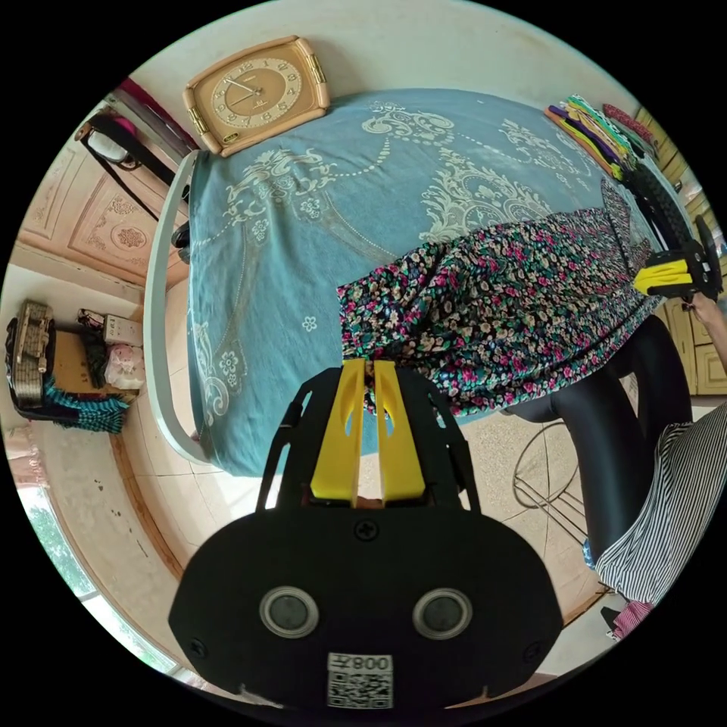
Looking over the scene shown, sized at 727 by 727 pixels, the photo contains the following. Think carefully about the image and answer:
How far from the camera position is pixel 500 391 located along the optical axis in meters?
0.27

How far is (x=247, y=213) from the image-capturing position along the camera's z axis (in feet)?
1.20

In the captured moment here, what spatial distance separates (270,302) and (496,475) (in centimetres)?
115.8

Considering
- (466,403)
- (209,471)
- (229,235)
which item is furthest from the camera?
(209,471)

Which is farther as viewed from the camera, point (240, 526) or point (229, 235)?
point (229, 235)

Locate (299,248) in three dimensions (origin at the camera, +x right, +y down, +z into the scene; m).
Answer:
(-0.126, -0.222, 0.344)

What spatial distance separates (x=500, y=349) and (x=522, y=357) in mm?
36

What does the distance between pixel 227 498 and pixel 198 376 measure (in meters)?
1.20

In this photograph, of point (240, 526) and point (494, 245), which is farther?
point (494, 245)

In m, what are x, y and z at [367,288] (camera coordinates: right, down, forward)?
(0.000, -0.117, 0.298)

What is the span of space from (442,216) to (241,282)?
40.7 centimetres

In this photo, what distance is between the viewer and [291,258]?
34.2 centimetres

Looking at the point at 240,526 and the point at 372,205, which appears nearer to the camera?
the point at 240,526

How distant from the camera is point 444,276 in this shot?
27.6 centimetres

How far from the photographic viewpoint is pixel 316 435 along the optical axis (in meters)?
0.08

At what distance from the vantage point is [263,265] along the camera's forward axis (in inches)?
13.79

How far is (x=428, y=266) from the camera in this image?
0.956 feet

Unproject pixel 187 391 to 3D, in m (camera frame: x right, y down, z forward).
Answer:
(-1.166, 0.142, 1.078)

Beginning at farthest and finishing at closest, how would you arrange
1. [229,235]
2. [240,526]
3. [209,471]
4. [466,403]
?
[209,471] > [229,235] > [466,403] > [240,526]

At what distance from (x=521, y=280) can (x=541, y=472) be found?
1.11 metres

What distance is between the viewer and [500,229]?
0.943ft

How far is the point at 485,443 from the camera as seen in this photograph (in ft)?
2.89

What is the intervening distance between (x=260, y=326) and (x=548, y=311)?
1.622 feet
